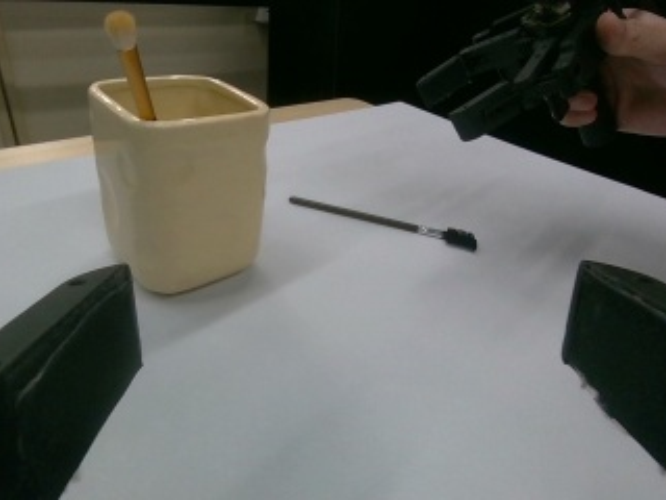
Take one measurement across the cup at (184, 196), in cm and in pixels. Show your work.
Real size ≈ 13.4 cm
Edges: (176, 75), (190, 287)
Size in the image = sqrt((190 - 176)^2 + (287 - 75)^2) = 212 px
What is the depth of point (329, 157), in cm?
49.1
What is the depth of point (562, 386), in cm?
25.4
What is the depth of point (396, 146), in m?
0.542
